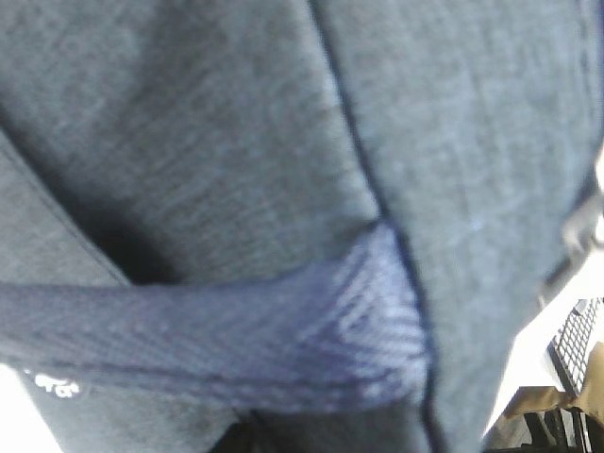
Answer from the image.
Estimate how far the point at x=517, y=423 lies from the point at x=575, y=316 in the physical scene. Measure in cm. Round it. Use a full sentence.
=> The vector from the point at x=575, y=316 to the point at x=517, y=423 has a length of 45 cm.
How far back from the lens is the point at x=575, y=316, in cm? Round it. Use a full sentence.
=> The range from the camera to the point at x=575, y=316 is 67 cm.
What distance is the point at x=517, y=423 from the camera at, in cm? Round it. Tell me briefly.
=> The depth at the point at x=517, y=423 is 100 cm.
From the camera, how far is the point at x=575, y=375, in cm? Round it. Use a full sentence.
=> The distance from the camera to the point at x=575, y=375 is 64 cm.
